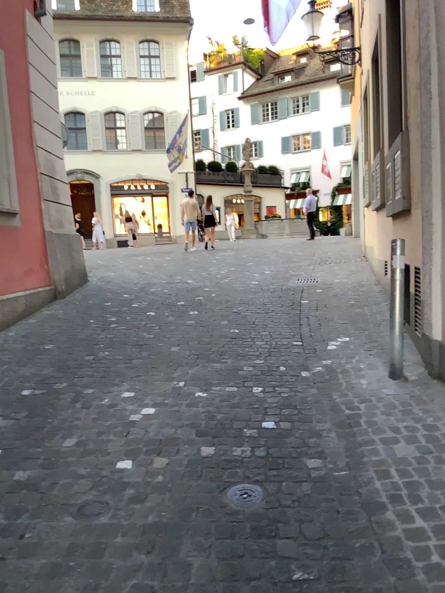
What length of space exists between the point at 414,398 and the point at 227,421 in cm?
130

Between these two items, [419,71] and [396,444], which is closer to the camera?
[396,444]

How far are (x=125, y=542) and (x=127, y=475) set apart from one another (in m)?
0.53

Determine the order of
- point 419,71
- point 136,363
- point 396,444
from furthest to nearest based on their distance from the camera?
point 136,363 > point 419,71 > point 396,444

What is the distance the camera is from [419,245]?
4090mm

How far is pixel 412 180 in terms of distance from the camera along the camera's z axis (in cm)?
429

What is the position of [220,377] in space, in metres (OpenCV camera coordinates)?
(-0.01, 0.71, 3.99)

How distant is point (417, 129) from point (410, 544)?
3.18m

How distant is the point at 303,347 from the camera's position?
4.63m

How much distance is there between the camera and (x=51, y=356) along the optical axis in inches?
185

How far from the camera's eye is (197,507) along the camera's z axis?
235 cm

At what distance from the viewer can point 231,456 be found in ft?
9.16

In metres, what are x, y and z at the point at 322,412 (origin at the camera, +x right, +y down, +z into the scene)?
(0.67, 0.82, 3.28)

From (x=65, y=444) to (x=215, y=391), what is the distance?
117 cm

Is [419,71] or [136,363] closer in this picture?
[419,71]

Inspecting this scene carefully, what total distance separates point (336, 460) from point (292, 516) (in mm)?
544

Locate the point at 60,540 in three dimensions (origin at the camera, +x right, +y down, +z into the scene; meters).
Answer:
(-0.71, 1.10, 2.17)

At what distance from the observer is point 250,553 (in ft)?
6.64

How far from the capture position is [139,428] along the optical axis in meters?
3.16

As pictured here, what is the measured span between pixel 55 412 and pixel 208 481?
1432mm

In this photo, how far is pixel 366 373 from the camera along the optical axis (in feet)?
12.8

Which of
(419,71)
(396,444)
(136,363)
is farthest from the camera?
(136,363)
